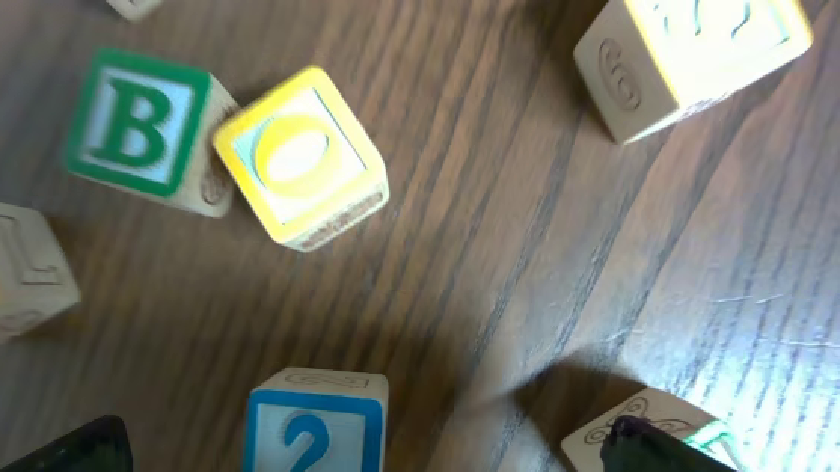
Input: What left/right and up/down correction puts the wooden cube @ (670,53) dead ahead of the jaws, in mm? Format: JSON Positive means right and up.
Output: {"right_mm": 65, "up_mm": 69}
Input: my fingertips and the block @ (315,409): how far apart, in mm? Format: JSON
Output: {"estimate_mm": 13}
